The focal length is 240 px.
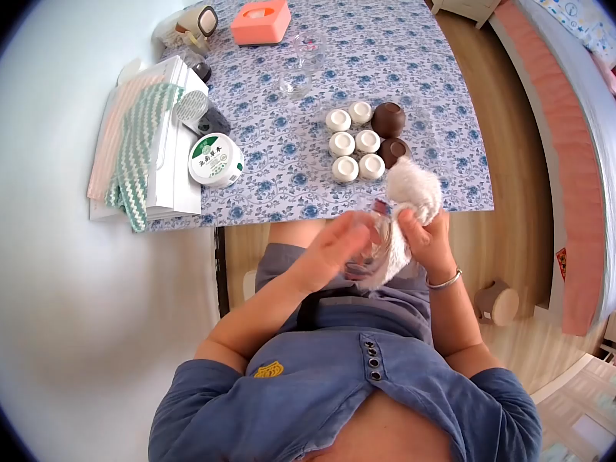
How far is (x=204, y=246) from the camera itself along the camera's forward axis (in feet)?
2.895

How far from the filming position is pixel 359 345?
230 mm

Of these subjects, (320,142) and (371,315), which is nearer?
(371,315)

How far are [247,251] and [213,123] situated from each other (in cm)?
70.9

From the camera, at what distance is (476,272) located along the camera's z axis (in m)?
1.028

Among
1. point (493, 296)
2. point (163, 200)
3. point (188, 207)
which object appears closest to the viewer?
point (163, 200)

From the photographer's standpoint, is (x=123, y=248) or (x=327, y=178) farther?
(x=123, y=248)

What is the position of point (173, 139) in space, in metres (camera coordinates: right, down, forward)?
(-0.228, -0.153, 0.331)

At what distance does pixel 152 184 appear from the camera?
29.4 centimetres

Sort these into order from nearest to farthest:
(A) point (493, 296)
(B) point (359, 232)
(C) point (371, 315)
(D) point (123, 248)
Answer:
(B) point (359, 232), (C) point (371, 315), (D) point (123, 248), (A) point (493, 296)

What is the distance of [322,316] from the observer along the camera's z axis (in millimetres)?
351

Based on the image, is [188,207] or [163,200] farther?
[188,207]

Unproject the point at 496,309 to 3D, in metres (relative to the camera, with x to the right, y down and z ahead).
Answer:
(0.911, 0.382, 0.827)

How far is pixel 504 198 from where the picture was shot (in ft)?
3.475

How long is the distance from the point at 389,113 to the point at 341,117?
8.6 centimetres

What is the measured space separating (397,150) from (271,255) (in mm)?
303

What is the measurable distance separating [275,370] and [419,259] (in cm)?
20.0

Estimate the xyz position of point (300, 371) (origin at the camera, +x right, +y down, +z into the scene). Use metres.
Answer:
(-0.008, 0.128, 0.187)

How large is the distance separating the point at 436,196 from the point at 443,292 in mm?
133

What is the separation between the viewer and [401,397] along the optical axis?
15.0cm

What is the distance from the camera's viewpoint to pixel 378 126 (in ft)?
1.262

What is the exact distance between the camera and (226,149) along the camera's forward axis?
0.370 meters

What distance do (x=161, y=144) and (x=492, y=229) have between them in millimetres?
1459
